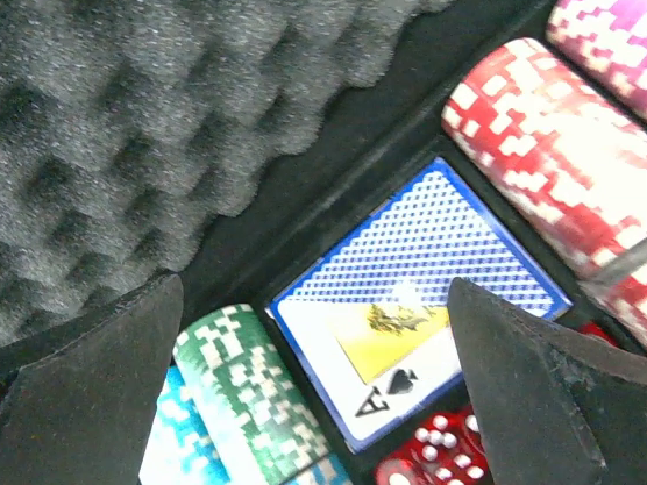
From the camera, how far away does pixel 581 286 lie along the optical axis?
138mm

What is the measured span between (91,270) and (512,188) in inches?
6.00

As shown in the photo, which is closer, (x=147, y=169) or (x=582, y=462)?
(x=582, y=462)

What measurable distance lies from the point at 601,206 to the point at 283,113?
10.3 cm

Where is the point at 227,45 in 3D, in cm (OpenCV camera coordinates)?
(-2.6, -5.4, 12.4)

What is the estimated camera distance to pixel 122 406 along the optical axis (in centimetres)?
10.6

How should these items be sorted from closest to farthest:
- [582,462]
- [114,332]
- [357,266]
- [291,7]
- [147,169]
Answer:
[582,462] → [114,332] → [291,7] → [147,169] → [357,266]

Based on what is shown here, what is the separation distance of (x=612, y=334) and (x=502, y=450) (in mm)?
55

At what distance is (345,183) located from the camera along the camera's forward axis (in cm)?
16.2

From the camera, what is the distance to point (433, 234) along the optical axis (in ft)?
0.523

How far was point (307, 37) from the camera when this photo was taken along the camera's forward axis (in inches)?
5.32

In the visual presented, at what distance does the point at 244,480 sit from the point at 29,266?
10.4cm

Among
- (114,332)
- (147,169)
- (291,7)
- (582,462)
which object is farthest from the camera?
(147,169)

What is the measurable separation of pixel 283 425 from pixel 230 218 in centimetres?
8.1

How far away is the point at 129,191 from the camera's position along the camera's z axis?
14.5 centimetres

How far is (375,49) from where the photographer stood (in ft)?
0.498

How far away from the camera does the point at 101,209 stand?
14.2 cm

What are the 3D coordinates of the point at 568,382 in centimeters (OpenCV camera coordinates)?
(4.3, 2.4, 8.0)

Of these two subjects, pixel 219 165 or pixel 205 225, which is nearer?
pixel 219 165

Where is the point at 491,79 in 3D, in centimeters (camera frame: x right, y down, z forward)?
(5.1, -4.9, 13.6)

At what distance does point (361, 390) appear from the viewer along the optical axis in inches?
6.52

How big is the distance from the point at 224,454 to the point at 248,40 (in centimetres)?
14.2

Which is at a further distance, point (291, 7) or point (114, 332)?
point (291, 7)
